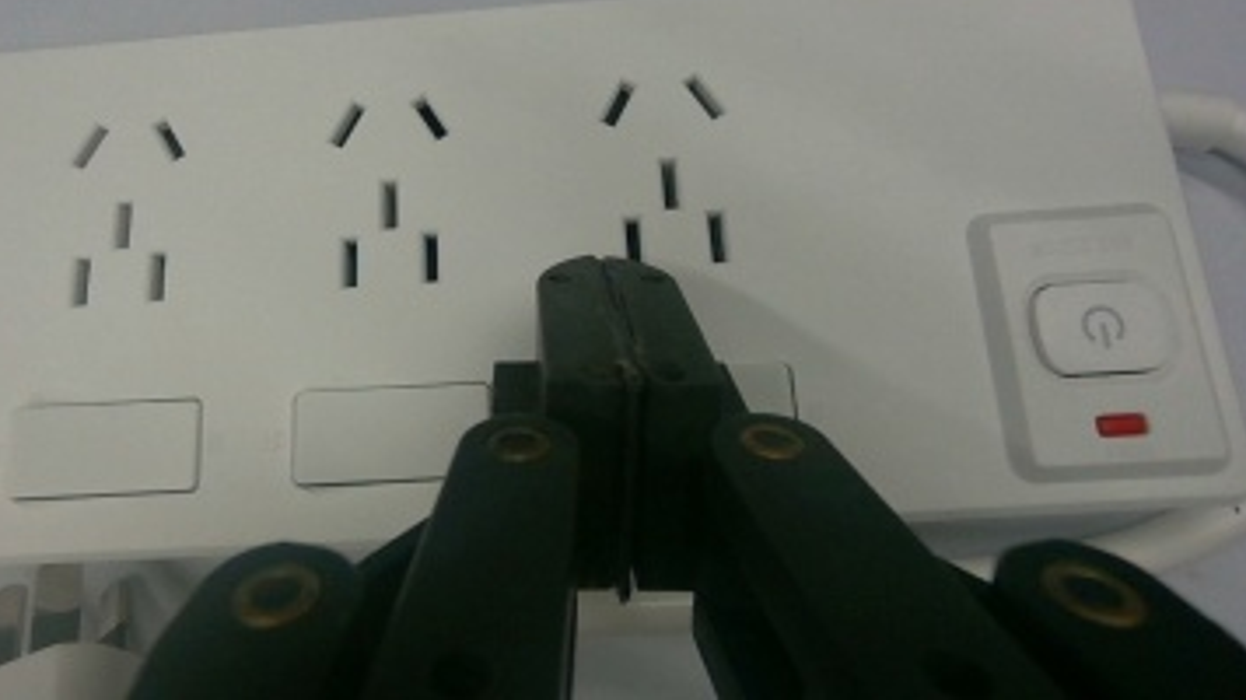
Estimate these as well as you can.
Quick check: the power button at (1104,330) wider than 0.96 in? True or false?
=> False
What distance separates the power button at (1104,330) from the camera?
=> I'd say 10.6 cm.
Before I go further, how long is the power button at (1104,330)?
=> Looks like 1.9 cm.
